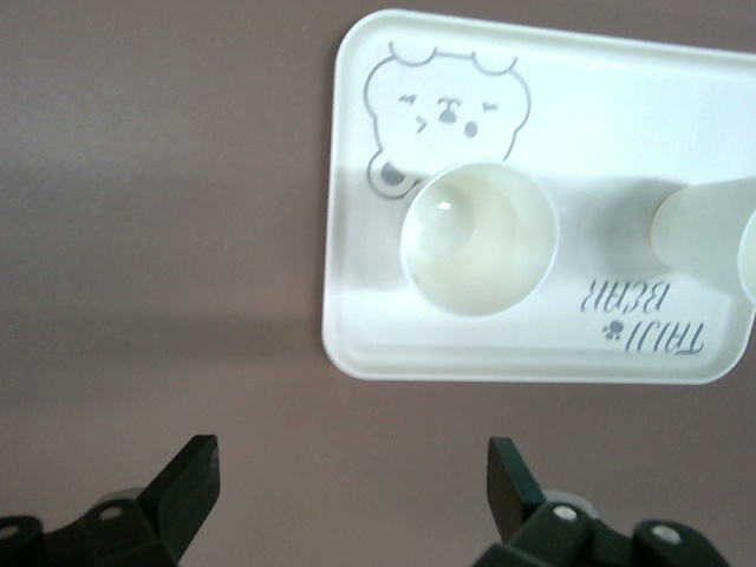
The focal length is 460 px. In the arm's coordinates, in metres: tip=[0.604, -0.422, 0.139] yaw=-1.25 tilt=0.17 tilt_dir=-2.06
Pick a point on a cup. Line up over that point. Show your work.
Cup: pixel (478, 227)
Spot straight below the gripper: (339, 339)
Gap right in the picture ≈ 0.090 m
Gap up in the picture ≈ 0.071 m
Picture right, in the arm's axes = (cos(yaw), sin(yaw)) = (cos(-1.25), sin(-1.25)) = (0.315, -0.949)
Picture up, in the arm's axes = (-sin(yaw), cos(yaw)) = (0.949, 0.315)
Move = gap right · picture right + gap up · picture up = 0.090 · (0.315, -0.949) + 0.071 · (0.949, 0.315) = (0.096, -0.063) m
Target = tip + move = (0.604, -0.422) + (0.096, -0.063) = (0.700, -0.485) m
Length of the move = √(0.096² + (-0.063)²) = 0.115 m
Already lined up (within 0.02 m)? 0.115 ≥ 0.02, so no
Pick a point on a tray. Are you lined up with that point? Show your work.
Tray: pixel (618, 123)
Spot straight below the gripper: (339, 339)
Gap right in the picture ≈ 0.183 m
Gap up in the picture ≈ 0.135 m
Picture right, in the arm's axes = (cos(yaw), sin(yaw)) = (cos(-1.25), sin(-1.25)) = (0.315, -0.949)
Picture up, in the arm's axes = (-sin(yaw), cos(yaw)) = (0.949, 0.315)
Move = gap right · picture right + gap up · picture up = 0.183 · (0.315, -0.949) + 0.135 · (0.949, 0.315) = (0.186, -0.131) m
Target = tip + move = (0.604, -0.422) + (0.186, -0.131) = (0.790, -0.553) m
Length of the move = √(0.186² + (-0.131)²) = 0.228 m
Lined up (within 0.02 m)? 0.228 ≥ 0.02, so no
